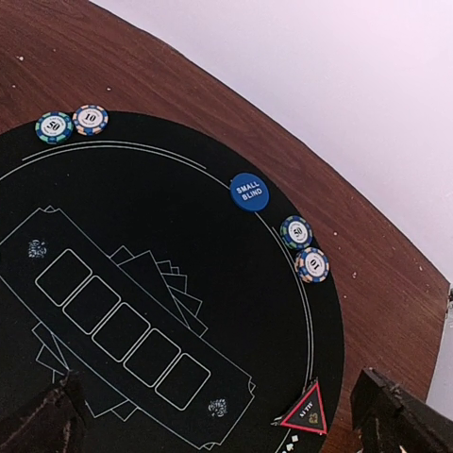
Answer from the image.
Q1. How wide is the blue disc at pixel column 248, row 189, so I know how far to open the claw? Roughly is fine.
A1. Roughly 47 mm.

